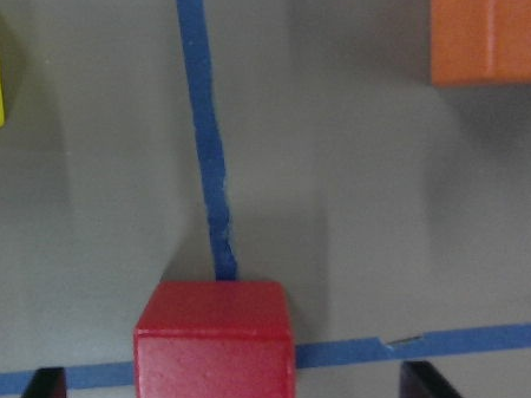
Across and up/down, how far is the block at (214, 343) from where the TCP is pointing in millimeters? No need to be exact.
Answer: 4 mm left, 8 mm up
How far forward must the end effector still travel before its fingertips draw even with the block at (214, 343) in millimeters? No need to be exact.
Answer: 7 mm
